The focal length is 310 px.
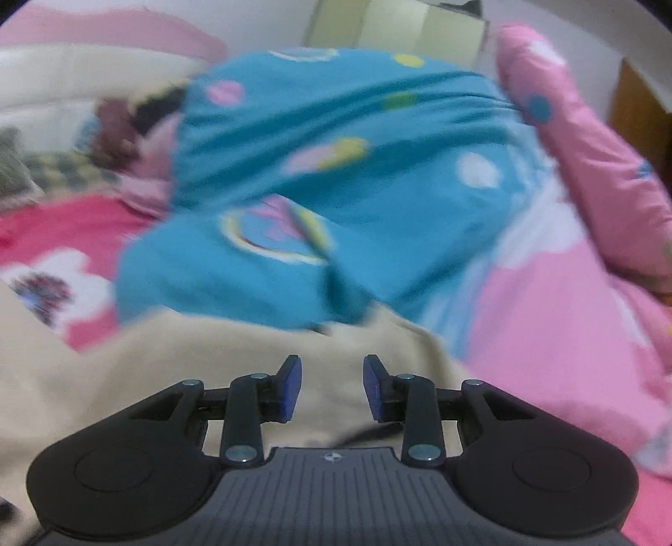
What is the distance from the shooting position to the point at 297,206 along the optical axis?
0.996ft

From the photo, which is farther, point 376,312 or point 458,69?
point 458,69

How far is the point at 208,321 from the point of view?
0.211 metres

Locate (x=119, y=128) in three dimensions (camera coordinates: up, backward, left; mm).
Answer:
(447, -637, 599)

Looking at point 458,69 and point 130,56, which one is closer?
point 458,69

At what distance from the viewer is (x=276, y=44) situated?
136.3 cm

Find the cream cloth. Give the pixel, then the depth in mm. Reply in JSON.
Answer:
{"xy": [209, 357], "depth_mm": 203}

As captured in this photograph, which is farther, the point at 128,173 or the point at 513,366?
the point at 128,173

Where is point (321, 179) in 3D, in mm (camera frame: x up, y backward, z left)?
(139, -382, 17)

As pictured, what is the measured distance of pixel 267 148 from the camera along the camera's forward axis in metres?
0.403

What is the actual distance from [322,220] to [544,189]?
0.326 metres

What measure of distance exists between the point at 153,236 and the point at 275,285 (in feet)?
0.478

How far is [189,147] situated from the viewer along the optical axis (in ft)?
1.326

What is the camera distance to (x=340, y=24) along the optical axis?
1.434 meters

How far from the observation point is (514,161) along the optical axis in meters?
0.364

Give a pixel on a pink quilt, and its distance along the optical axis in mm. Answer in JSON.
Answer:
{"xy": [566, 336], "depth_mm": 251}

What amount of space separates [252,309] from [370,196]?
0.215 meters

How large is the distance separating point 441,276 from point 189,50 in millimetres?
1293

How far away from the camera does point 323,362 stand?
0.714 feet
